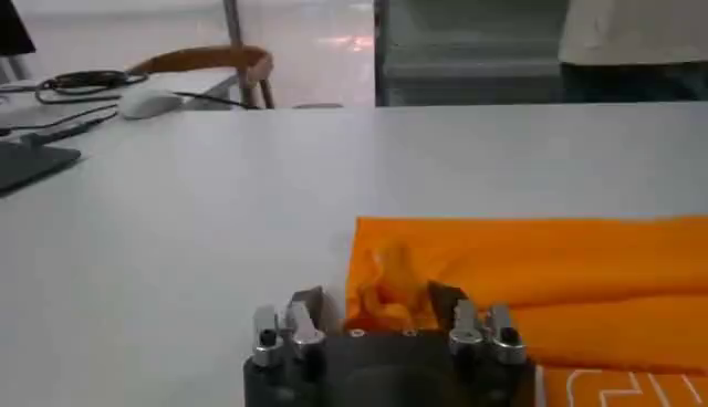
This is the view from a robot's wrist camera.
What's the range from the camera to the spot at pixel (632, 299)? Use meters. No need to be exact. Leave out the unit. 0.22
which is nearer, the spot at pixel (134, 158) or the spot at pixel (579, 197) spot at pixel (579, 197)
please estimate depth for the spot at pixel (239, 163)
Use meters. No need to be exact. Leave out the unit. 0.43
how far away is the spot at pixel (154, 347) from the camera in this shot
Use meters. No need to be exact. Leave out the unit. 0.20
